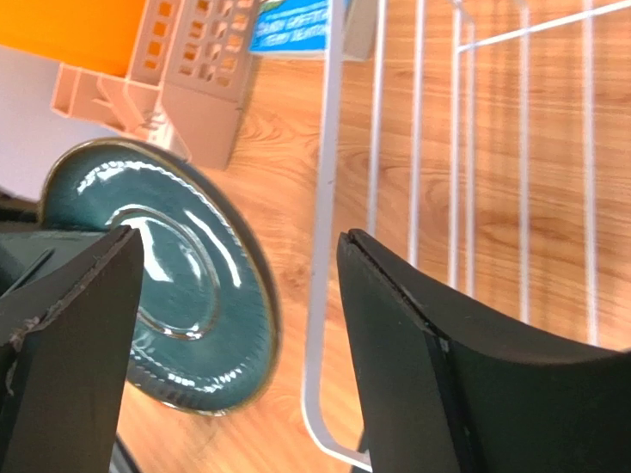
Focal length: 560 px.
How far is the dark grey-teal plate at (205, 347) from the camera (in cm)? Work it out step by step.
Physical size ≈ 13.3 cm
Edges: (99, 139), (243, 403)
Apparent size = √((243 - 99)² + (403 - 139)²) = 301 px
Depth = focal length · physical size / apparent size = 560 · 13.3 / 301 = 24.7 cm
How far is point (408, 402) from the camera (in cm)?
8.5
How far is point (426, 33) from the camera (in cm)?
38.0
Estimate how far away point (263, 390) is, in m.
0.24
